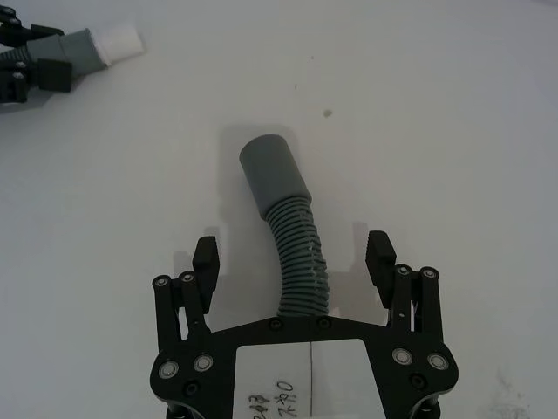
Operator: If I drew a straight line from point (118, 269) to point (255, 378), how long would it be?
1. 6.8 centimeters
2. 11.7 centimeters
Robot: 2
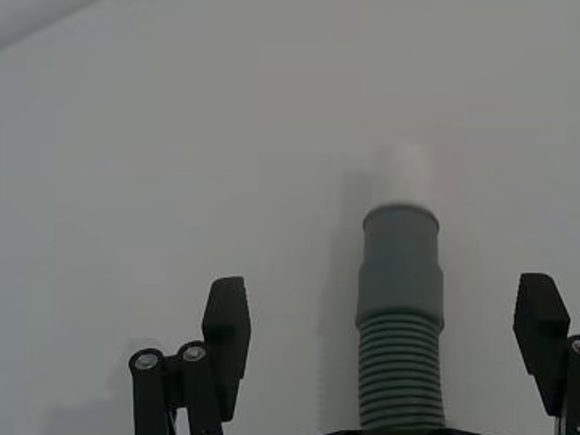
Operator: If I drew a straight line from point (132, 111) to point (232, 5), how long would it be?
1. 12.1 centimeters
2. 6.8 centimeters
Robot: 2
